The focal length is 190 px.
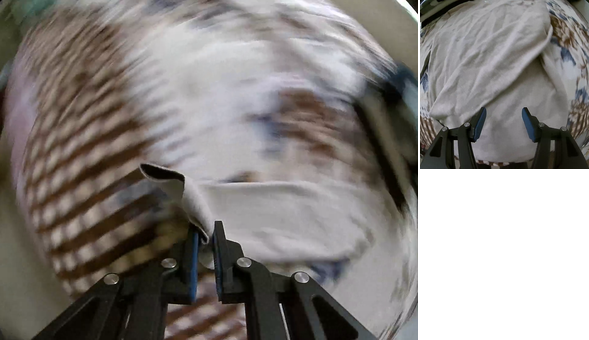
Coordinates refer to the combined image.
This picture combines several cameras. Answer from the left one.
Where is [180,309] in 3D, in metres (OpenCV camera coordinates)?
(-0.025, 0.128, 0.132)

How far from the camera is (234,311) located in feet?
0.443

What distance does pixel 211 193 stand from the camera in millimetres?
150

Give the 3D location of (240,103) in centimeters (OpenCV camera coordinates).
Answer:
(3.2, -6.7, 17.5)

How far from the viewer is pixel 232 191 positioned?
0.494ft

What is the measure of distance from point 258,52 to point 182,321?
314 millimetres

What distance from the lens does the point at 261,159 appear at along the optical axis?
0.531 ft

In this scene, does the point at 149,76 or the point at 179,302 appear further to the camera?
the point at 149,76

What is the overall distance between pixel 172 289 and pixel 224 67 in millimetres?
206

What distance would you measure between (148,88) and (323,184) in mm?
208

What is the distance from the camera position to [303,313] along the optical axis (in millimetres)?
42

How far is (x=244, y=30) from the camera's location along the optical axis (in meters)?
0.212

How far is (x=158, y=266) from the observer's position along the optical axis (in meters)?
0.068

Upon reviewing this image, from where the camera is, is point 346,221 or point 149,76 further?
point 149,76

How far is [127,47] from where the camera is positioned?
199 mm

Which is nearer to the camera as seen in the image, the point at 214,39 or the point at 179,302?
the point at 179,302

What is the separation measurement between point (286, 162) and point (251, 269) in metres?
0.121
